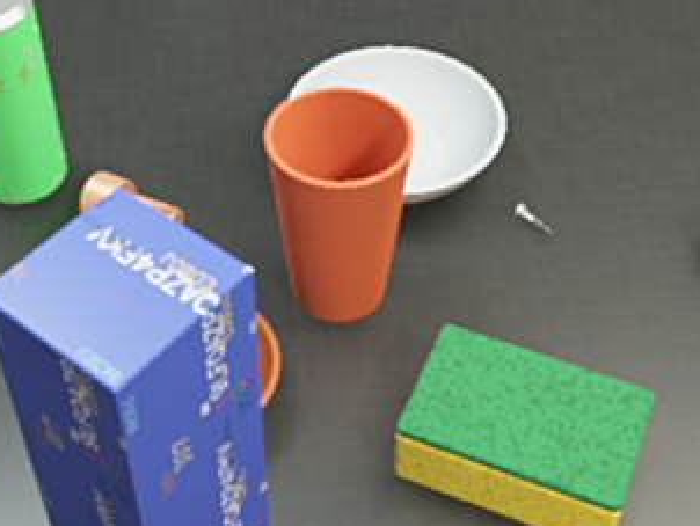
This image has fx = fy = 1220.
The camera's distance to the cup at (x=339, y=216) comes out to 0.59 metres.
Between the point at (x=133, y=429) and the point at (x=61, y=184), the one more in the foreground is the point at (x=133, y=429).
As for the point at (x=168, y=364) and the point at (x=580, y=476), the farther away is the point at (x=580, y=476).
From the lens, the point at (x=448, y=351) is about 0.61 metres away.
